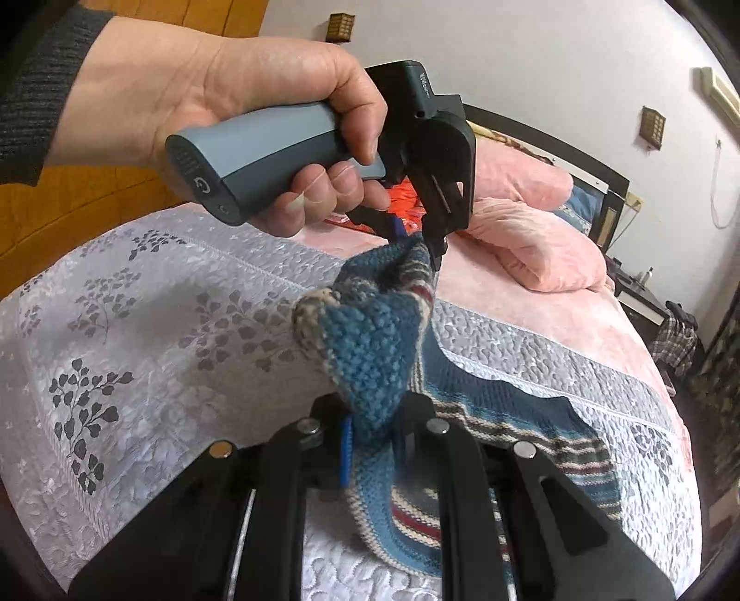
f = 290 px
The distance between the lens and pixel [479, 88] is 121.9 cm.
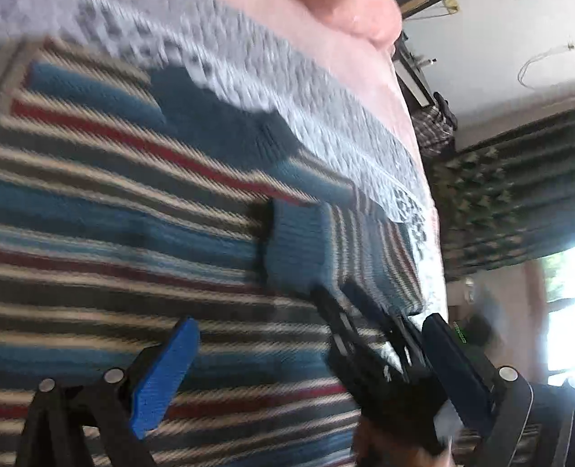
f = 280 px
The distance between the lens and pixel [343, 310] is 22.3 cm.
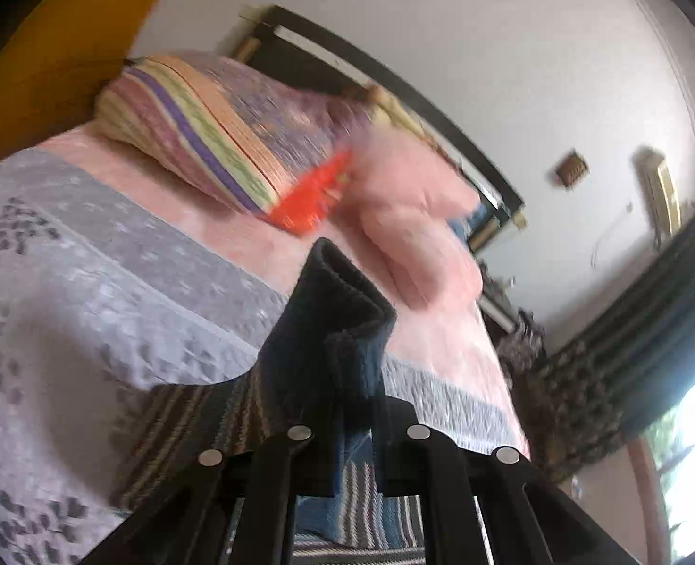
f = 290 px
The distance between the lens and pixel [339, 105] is 72.5 cm.
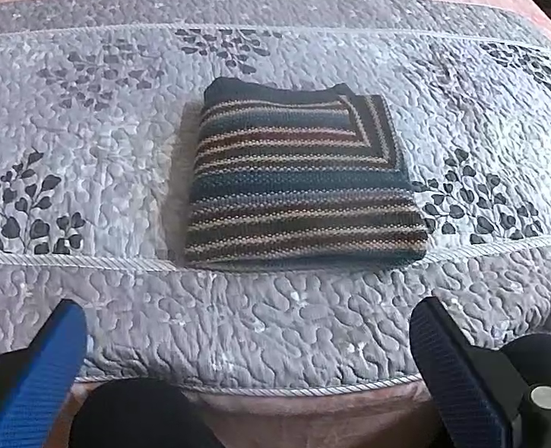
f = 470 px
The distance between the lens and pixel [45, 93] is 64.8 cm.
